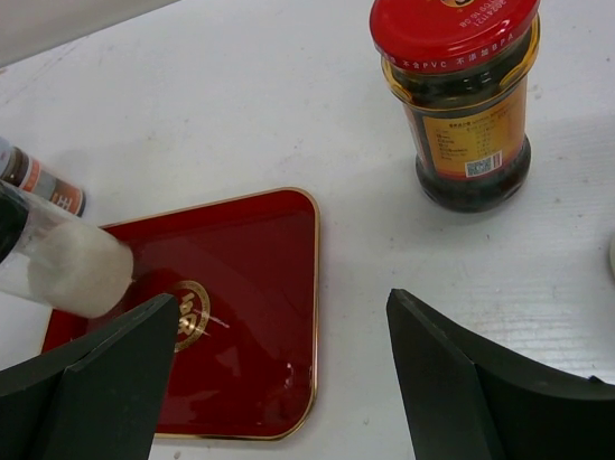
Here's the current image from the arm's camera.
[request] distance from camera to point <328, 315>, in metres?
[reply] I'd say 0.284 metres.
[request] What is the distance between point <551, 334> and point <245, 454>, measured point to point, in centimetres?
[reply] roughly 18.9 centimetres
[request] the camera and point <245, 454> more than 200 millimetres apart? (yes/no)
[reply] yes
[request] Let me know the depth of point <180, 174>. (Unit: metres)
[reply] The depth is 0.399 metres.
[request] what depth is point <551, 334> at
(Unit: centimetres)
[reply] The depth is 23.2 centimetres.
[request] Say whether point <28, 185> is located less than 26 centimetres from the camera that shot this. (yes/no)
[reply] no
